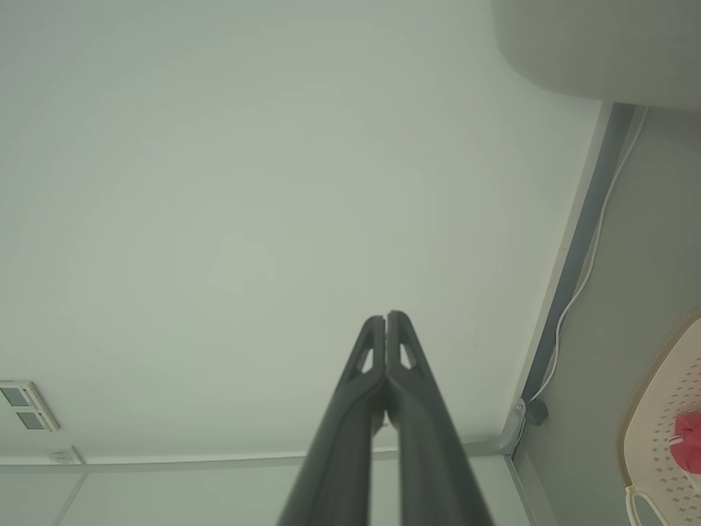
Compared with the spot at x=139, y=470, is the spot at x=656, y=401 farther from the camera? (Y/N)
N.

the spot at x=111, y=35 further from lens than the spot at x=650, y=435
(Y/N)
Y.

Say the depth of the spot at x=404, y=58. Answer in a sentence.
Along the camera's viewing axis, the spot at x=404, y=58 is 608 mm out.

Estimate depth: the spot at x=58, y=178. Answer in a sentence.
The spot at x=58, y=178 lies at roughly 658 mm from the camera.

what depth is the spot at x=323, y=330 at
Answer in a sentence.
From the lens, the spot at x=323, y=330 is about 806 mm away.

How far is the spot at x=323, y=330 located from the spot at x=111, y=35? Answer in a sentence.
The distance from the spot at x=323, y=330 to the spot at x=111, y=35 is 613 mm.

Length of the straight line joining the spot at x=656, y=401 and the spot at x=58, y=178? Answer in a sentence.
The estimated distance from the spot at x=58, y=178 to the spot at x=656, y=401 is 960 mm.

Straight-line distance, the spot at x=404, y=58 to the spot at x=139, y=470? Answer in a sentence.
The estimated distance from the spot at x=139, y=470 to the spot at x=404, y=58 is 1189 mm.

